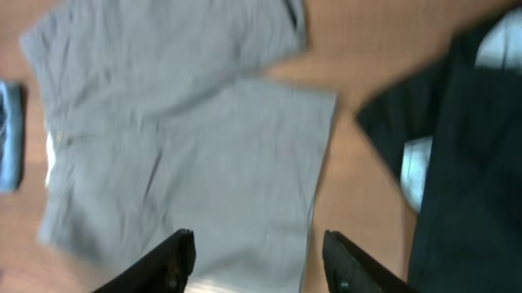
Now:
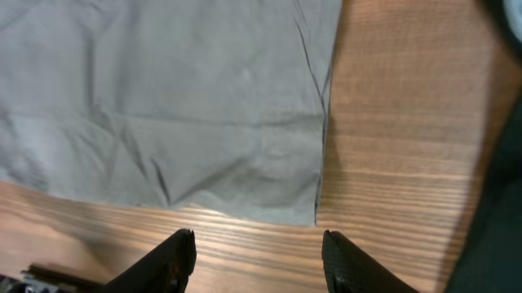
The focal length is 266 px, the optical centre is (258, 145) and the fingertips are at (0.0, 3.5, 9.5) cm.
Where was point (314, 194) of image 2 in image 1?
[299, 280]
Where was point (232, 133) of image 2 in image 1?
[244, 228]
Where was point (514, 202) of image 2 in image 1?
out of view
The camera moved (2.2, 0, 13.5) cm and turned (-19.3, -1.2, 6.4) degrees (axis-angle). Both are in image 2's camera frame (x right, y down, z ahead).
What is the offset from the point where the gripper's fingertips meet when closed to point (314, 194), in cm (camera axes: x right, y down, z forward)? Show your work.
Same point in image 1: (299, 280)
Lens distortion: small, but there's too little parallax to triangulate reliably
Depth by eye ≈ 25.1 cm
Right of the camera = (x - centre x) · depth / focal length = (314 - 258) · 25.1 / 266 = 5.3 cm
Down from the camera = (y - centre y) · depth / focal length = (194 - 145) · 25.1 / 266 = 4.6 cm
Offset = (right, down, depth) - fingertips = (5.3, 4.6, 25.1) - (0.0, 3.5, 9.5) = (5.3, 1.1, 15.6) cm
Between the fingers? no
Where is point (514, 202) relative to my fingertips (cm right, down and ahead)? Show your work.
Same point in image 1: out of view, so can't triangulate
Depth by eye ≈ 18.8 cm
Right of the camera ≈ 18.3 cm
Down from the camera ≈ 4.1 cm
Offset = (right, down, depth) - fingertips = (18.3, 4.1, 18.8) - (0.0, 3.5, 9.5) = (18.3, 0.6, 9.3) cm
Between the fingers? no
